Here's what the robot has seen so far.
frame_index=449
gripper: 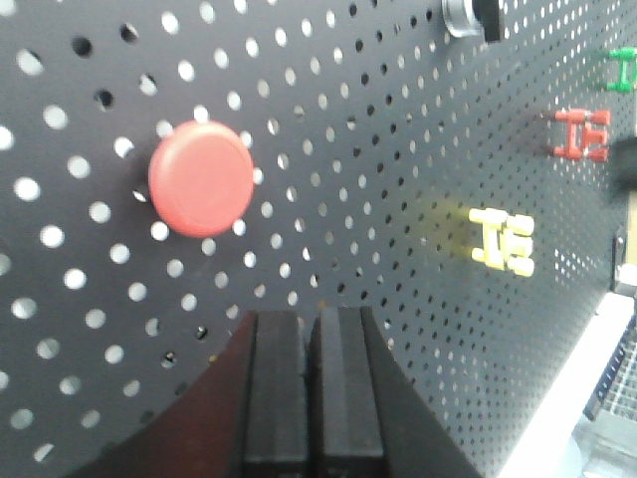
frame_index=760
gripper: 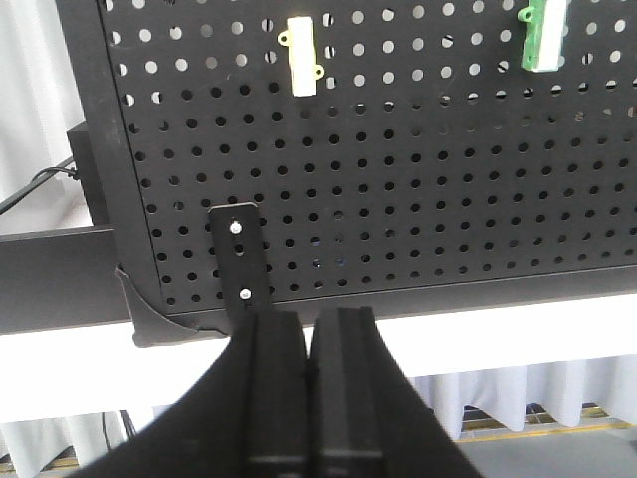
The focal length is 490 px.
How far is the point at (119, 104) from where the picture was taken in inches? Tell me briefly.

10.6 inches, roughly.

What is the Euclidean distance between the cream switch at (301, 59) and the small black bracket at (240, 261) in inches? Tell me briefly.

Looks like 5.0 inches.

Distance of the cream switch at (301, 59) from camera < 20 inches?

Yep.

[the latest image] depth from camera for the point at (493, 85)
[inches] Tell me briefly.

11.0 inches or so.

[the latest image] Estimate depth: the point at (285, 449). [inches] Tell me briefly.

Estimated at 2.8 inches.

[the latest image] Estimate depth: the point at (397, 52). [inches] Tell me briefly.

10.6 inches, roughly.

